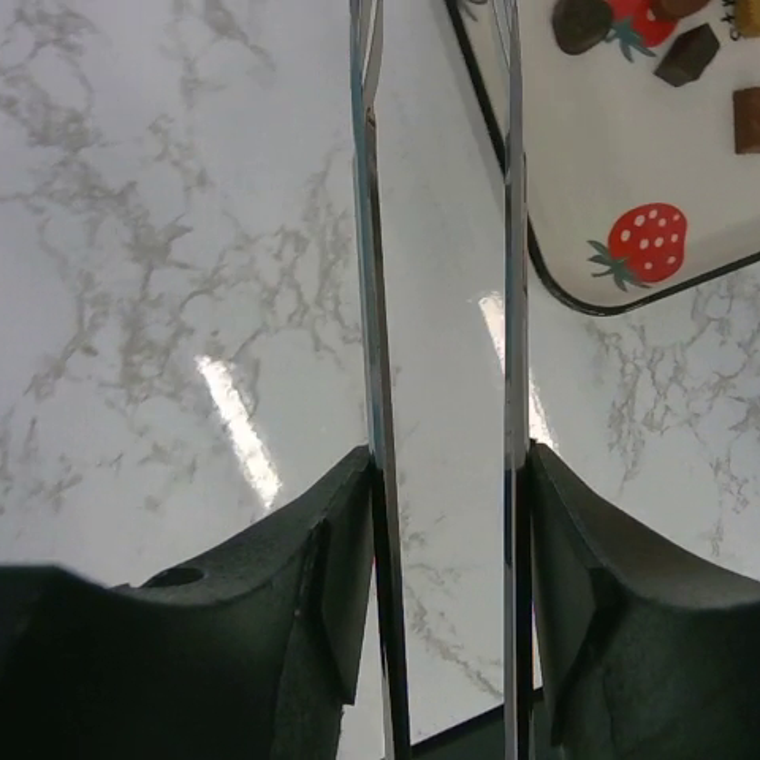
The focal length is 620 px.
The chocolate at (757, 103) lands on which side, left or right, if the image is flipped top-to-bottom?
right
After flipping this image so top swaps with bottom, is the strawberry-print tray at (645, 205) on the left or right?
right
